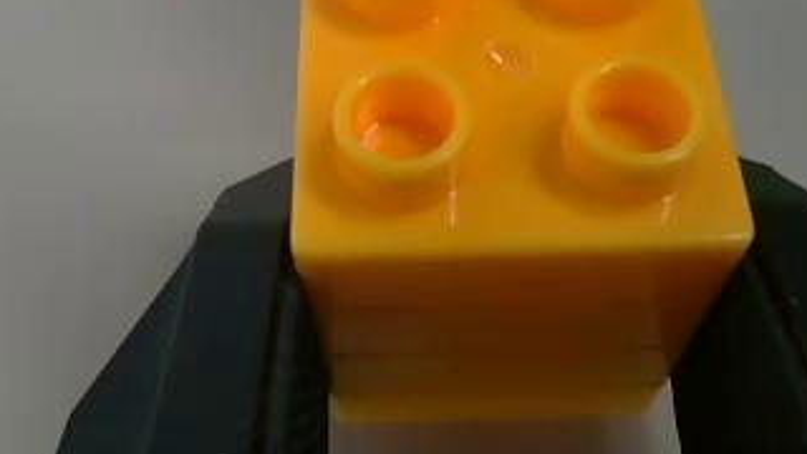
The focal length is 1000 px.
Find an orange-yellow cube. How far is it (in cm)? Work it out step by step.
Pixel: (518, 187)
Edge pixels: (296, 158), (733, 148)
Size in pixels = sqrt((733 - 296)^2 + (158 - 148)^2) = 437 px
Real size ≈ 3.3 cm
Distance = focal length * real size / size in pixels = 1000 * 3.3 / 437 = 7.6 cm
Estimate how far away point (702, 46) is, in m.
0.082
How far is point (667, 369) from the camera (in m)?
0.089
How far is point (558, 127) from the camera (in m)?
0.077
